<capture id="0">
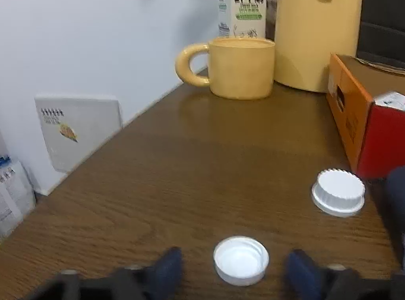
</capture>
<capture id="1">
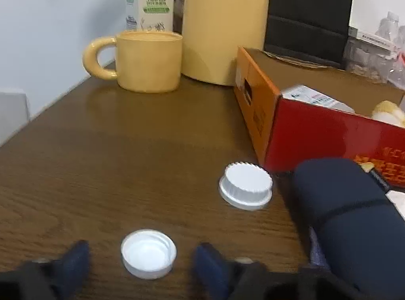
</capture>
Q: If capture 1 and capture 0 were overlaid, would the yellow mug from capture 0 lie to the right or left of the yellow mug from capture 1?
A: right
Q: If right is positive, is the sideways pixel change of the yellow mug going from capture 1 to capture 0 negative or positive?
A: positive
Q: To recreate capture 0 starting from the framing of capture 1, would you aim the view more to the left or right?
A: left
